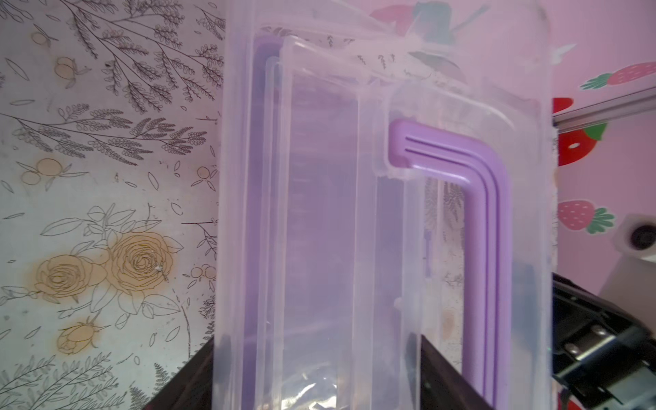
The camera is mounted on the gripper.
depth of the spot at <447, 13>
In millimetres, please. Number only.
284
So how far away from us is the spot at <48, 85> in this picture, in millimetres? Number only.
150
I want to know how far the spot at <59, 97> is from the spot at <207, 321>. In millimetres, please. Number only.
179
Along the viewing direction, how far away is the spot at <207, 321>, in millimetres? Number only.
191
Can you estimate how far the spot at <215, 247> is from the spot at <50, 130>, in millimetres? Number only.
126
What's the depth to the spot at <215, 247>, in millimetres? Number only.
193
What's the spatial distance between the spot at <146, 269> and the spot at <447, 13>, in millimetres? Number only.
412
